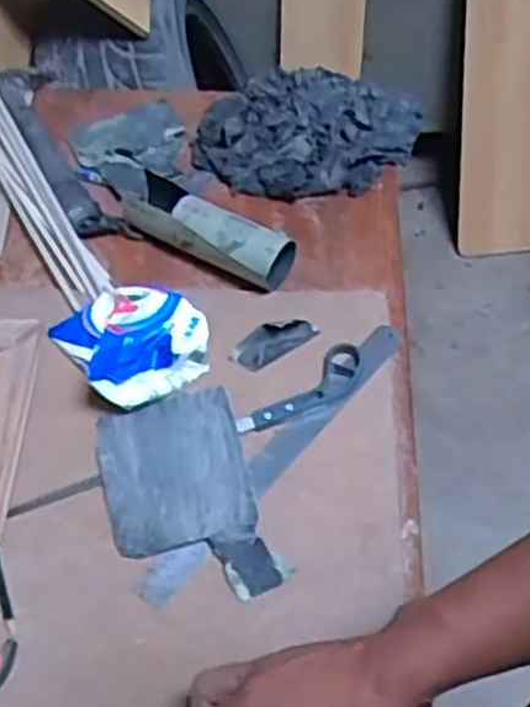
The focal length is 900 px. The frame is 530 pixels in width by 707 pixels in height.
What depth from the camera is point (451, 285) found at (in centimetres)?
181.0

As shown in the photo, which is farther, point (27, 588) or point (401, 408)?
point (401, 408)

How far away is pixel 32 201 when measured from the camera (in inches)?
35.77

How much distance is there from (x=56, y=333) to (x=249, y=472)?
226mm

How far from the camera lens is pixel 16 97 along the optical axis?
0.999 metres

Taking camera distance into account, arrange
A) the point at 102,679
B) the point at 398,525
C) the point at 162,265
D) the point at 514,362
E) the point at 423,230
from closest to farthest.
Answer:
the point at 102,679
the point at 398,525
the point at 162,265
the point at 514,362
the point at 423,230

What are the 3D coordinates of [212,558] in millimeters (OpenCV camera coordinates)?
(-39, 157, 683)

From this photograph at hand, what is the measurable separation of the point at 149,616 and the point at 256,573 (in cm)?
8.4

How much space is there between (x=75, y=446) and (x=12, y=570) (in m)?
0.114

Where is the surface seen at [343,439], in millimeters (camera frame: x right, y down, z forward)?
(66, 71, 739)

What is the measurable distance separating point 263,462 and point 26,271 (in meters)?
0.312

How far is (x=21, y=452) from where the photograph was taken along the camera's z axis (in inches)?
28.89

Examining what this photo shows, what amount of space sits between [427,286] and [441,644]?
1.368 meters

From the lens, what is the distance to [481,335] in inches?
68.80

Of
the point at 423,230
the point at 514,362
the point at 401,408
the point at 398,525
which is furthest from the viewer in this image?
the point at 423,230

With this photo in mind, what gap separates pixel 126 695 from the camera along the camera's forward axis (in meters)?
0.627

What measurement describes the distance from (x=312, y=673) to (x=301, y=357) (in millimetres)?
336

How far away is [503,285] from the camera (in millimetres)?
1816

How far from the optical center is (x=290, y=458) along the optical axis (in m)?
0.747

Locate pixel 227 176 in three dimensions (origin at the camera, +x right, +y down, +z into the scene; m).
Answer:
(-0.037, -0.182, 0.939)

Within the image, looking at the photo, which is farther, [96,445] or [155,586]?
[96,445]

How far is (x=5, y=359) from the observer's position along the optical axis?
0.769m

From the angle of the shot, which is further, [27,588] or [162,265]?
[162,265]
